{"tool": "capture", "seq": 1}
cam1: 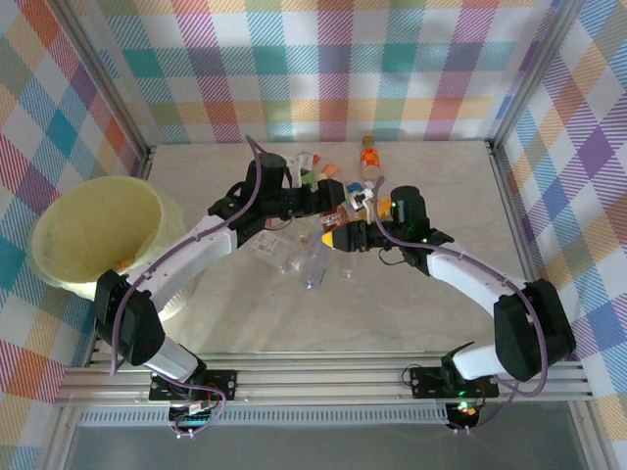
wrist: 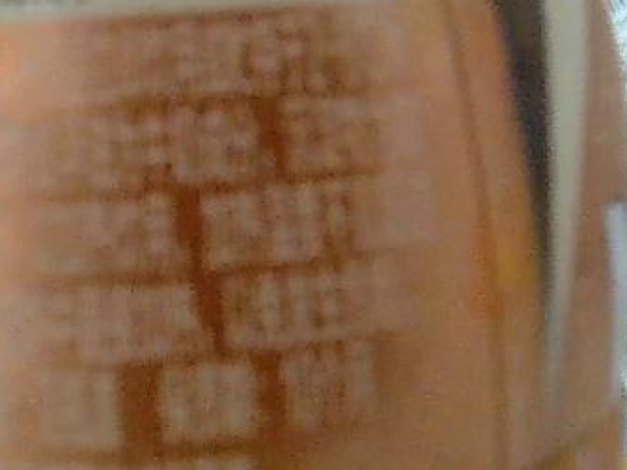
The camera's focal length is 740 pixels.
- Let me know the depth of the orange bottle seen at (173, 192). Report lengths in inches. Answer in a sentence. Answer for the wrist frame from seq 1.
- Relative to the camera, the orange bottle seen at (173, 192) sits at a depth of 2.0 in.
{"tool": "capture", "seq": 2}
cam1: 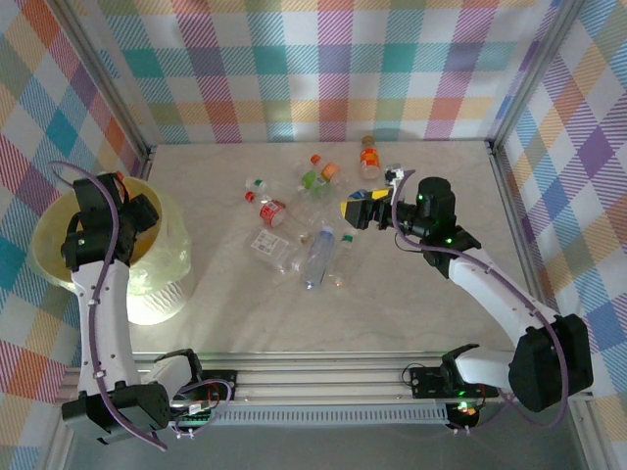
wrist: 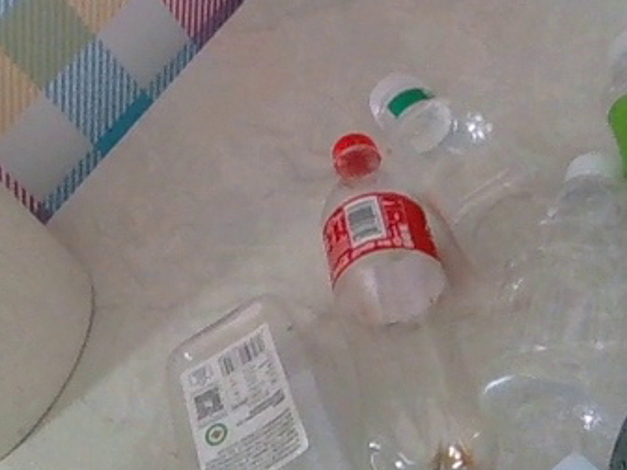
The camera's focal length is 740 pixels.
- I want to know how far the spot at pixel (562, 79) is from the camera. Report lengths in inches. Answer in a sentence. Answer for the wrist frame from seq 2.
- Along the camera's viewing axis, the spot at pixel (562, 79) is 19.4 in out.
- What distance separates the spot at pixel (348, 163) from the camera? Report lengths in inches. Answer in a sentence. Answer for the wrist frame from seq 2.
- The spot at pixel (348, 163) has a depth from the camera of 19.2 in.
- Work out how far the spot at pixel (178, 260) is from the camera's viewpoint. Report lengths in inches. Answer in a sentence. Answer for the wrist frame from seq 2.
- From the lens, the spot at pixel (178, 260) is about 22.7 in away.
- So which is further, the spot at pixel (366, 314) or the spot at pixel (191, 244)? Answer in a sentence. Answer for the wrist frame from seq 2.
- Between the spot at pixel (366, 314) and the spot at pixel (191, 244), the greater distance from the camera belongs to the spot at pixel (191, 244).
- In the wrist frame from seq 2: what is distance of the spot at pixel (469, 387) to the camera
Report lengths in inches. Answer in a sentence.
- The distance between the lens and the spot at pixel (469, 387) is 15.2 in.
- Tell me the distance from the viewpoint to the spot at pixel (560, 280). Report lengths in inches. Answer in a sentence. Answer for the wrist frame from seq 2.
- The spot at pixel (560, 280) has a depth from the camera of 14.8 in.
